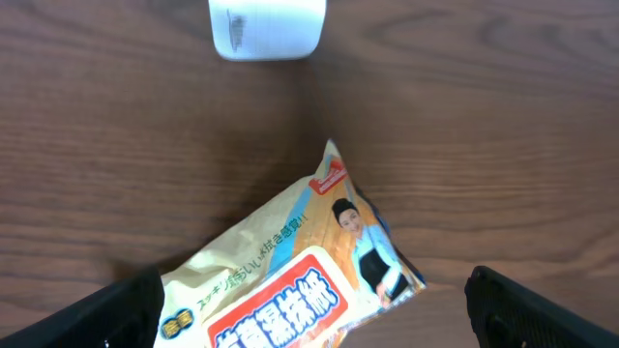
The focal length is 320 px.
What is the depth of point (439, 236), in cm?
27.2
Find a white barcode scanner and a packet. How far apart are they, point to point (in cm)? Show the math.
White barcode scanner: pixel (265, 29), depth ≈ 24.4 cm
Packet: pixel (302, 274), depth ≈ 19.1 cm
Gap in the image plane ≈ 17.6 cm
Depth gap = 24.4 − 19.1 = 5.3 cm
Distance = √(gap in the image plane² + depth gap²) = √(17.6² + 5.3²) = 18.4 cm
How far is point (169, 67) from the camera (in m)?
0.261
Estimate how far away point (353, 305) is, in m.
0.193
